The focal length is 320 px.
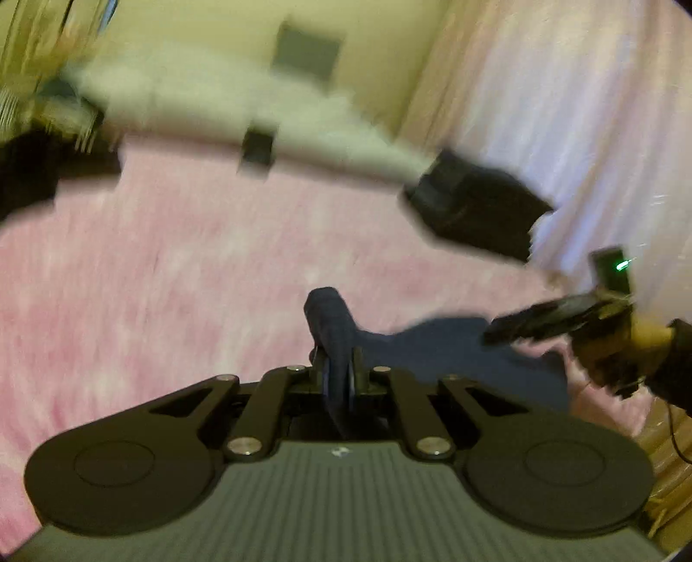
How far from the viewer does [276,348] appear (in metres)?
0.249

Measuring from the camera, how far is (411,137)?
6.580 ft

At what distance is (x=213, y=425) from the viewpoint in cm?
7.0

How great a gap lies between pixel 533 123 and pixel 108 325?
1.698m

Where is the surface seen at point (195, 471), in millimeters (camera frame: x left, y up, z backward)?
(27, -38, -49)

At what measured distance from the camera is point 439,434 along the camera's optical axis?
0.207 ft

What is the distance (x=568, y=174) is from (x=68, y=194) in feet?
5.293

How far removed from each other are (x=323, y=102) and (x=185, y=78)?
585 millimetres

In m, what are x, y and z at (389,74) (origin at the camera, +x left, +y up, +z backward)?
(-0.332, 1.317, -1.790)

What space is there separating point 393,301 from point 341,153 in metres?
0.578

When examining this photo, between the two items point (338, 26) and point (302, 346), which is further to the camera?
point (338, 26)

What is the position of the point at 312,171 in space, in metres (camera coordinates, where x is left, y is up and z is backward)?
(0.067, 0.260, -0.777)

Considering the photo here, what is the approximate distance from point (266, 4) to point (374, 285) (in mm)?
1760

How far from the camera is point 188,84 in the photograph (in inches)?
24.97

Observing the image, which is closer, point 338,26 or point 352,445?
point 352,445

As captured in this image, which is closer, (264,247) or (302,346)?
(302,346)

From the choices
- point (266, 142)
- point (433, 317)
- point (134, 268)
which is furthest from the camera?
point (266, 142)

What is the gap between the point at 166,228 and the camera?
13.13 inches

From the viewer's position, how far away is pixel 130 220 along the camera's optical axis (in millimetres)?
315

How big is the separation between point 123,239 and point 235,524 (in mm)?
333

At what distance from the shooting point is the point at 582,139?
1004 mm

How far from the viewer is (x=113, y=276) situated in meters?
0.234

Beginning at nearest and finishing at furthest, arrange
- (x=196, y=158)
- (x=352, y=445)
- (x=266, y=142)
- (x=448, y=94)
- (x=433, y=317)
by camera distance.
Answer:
(x=352, y=445)
(x=433, y=317)
(x=196, y=158)
(x=266, y=142)
(x=448, y=94)
